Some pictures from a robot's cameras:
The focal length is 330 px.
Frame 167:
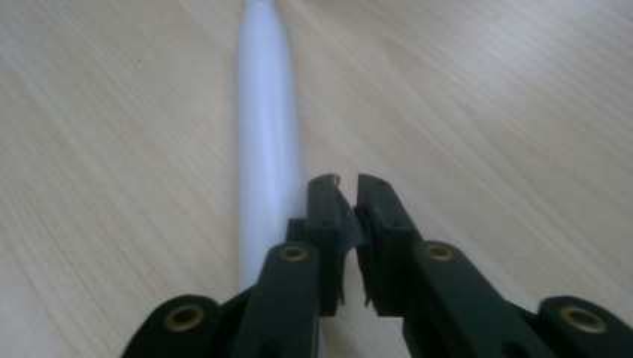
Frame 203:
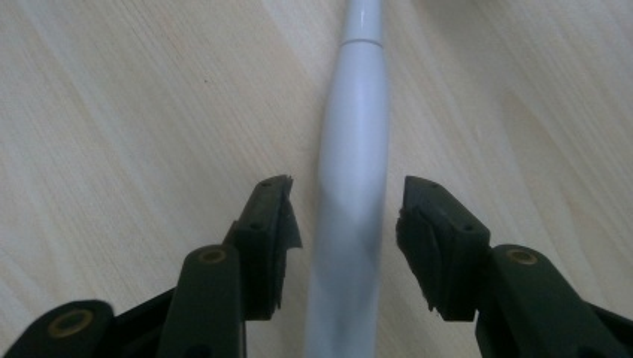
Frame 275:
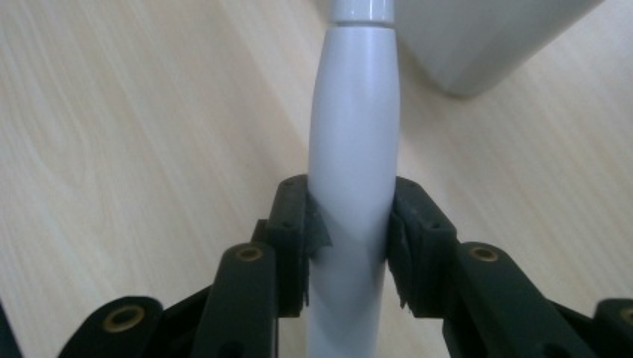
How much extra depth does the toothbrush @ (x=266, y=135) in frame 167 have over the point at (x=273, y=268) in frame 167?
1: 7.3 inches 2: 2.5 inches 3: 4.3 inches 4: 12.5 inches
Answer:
2: 2.5 inches
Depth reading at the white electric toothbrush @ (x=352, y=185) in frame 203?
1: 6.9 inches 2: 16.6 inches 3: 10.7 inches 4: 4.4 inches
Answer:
4: 4.4 inches
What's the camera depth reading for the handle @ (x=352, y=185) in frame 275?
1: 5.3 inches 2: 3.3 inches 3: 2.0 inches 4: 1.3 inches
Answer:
2: 3.3 inches
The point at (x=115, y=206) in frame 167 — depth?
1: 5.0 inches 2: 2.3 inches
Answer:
1: 5.0 inches
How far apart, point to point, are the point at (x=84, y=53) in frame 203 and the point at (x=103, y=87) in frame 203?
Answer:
0.6 inches
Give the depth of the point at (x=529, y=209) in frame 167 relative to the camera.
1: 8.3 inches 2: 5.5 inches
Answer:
2: 5.5 inches
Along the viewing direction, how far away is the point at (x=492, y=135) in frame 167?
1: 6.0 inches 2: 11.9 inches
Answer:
1: 6.0 inches
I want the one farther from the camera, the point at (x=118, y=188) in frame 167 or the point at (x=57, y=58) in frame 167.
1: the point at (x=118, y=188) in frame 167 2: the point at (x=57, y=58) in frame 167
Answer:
2: the point at (x=57, y=58) in frame 167
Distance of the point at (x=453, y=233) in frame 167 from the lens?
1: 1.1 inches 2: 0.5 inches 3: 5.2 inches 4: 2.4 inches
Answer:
3: 5.2 inches
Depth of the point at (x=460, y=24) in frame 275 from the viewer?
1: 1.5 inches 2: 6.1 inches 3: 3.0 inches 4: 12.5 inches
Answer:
2: 6.1 inches
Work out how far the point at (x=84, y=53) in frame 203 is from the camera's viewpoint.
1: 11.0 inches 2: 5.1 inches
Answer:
2: 5.1 inches
